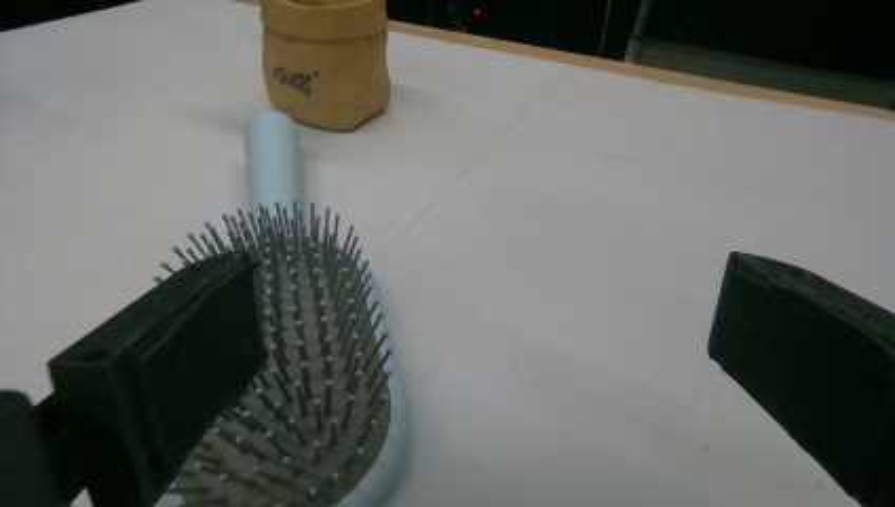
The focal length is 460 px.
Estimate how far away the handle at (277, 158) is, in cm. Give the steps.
True size ≈ 2.4 cm
Edges: (248, 161), (298, 157)
Apparent size = √((298 − 248)² + (161 − 157)²) = 50 px
Distance = focal length × true size ÷ apparent size = 460 × 2.4 ÷ 50 = 22.1 cm
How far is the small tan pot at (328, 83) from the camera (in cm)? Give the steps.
True size ≈ 7.6 cm
Edges: (264, 65), (385, 65)
Apparent size = 385 − 264 = 121 px
Distance = focal length × true size ÷ apparent size = 460 × 7.6 ÷ 121 = 28.9 cm
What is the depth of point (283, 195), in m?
0.212
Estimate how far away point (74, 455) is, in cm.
5.4
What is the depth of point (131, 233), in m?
0.221
